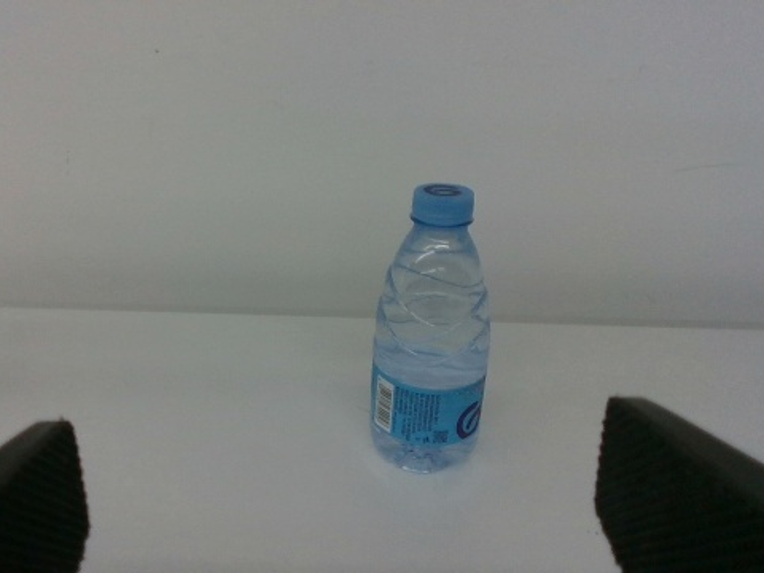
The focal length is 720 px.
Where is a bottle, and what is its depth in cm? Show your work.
Location: (432, 339)
Opposite edges: (419, 472), (446, 185)
Apparent size = sqrt((446 - 419)^2 + (472 - 185)^2) = 288 px
Actual size ≈ 16.0 cm
Depth = focal length * actual size / apparent size = 720 * 16.0 / 288 = 40.0 cm
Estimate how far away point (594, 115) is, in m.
0.588
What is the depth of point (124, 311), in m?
0.679
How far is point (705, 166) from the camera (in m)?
0.603
